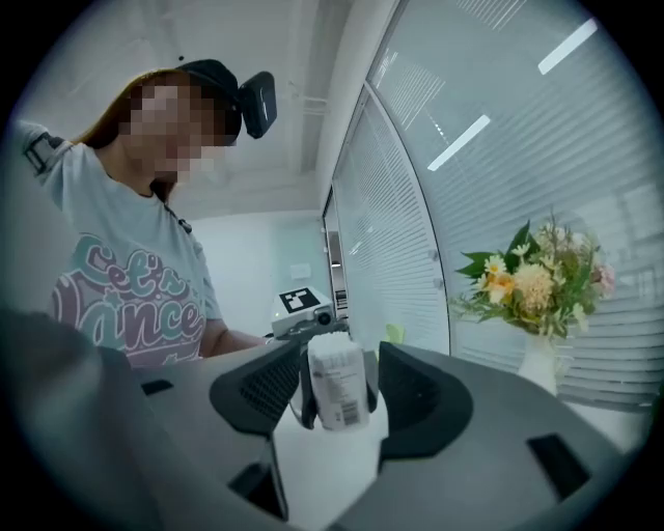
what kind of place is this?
an office-like room with glass partitions
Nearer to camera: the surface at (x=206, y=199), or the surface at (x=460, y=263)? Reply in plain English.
Looks like the surface at (x=460, y=263).
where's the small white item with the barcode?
between the gripper's black fingers
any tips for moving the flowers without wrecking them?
Grip the vase rather than the blooms, and keep it upright.
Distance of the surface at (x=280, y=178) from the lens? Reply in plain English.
The depth is 251 centimetres.
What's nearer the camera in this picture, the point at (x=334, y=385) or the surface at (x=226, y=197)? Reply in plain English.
Pretty sure it's the point at (x=334, y=385).
